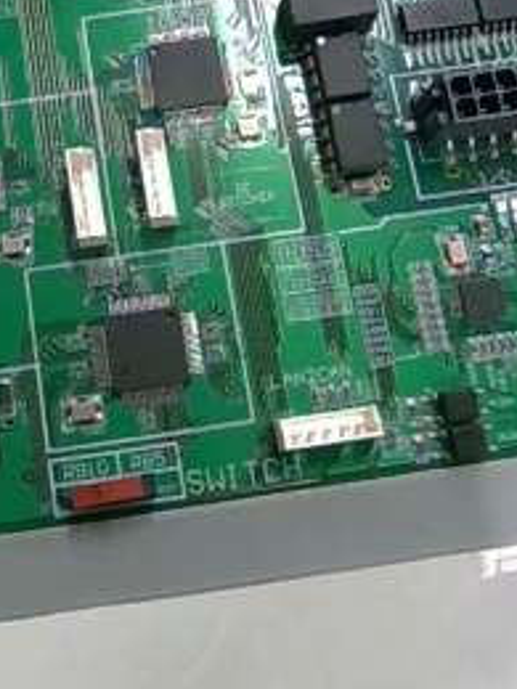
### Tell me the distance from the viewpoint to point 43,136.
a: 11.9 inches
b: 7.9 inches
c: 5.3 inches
c

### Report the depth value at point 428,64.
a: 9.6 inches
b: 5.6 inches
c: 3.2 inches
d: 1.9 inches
b

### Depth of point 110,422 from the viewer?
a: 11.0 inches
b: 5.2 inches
b

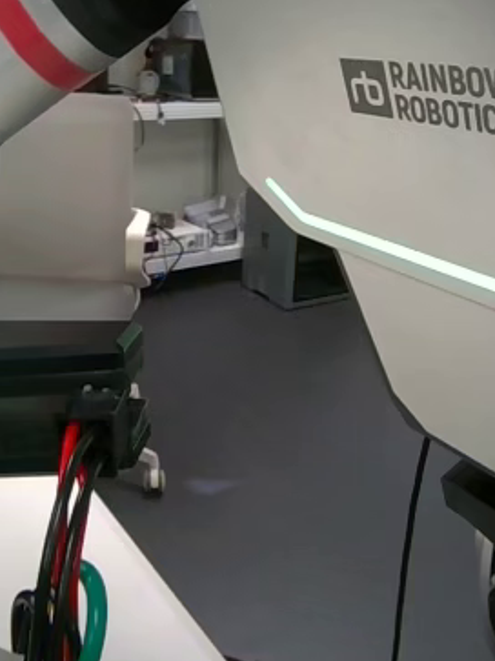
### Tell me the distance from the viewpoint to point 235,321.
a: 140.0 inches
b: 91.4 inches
a

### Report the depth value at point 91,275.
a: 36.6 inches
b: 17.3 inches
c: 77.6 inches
c

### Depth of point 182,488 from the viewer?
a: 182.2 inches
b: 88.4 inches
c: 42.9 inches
b

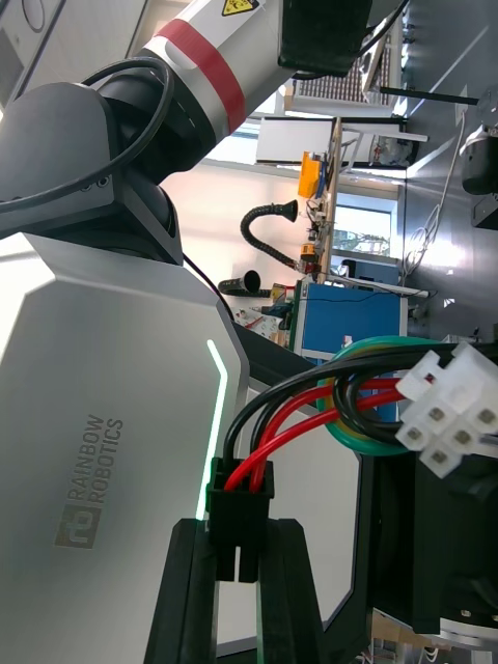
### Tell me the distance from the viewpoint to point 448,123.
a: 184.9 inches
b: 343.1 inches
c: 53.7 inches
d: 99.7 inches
d

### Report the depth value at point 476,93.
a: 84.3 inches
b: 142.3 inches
a

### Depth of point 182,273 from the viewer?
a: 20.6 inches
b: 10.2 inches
b

